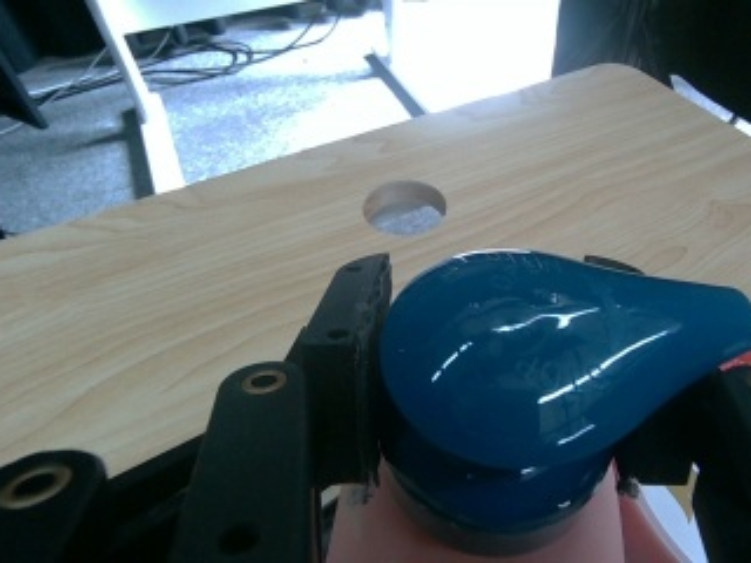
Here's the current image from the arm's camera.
Q1. I'd like to know the width of the blue teardrop-shaped cap. [metres] Just the number.
A1. 0.045

Q2. Give me the range from the camera to the blue teardrop-shaped cap. [metres] Just the number.
A2. 0.073

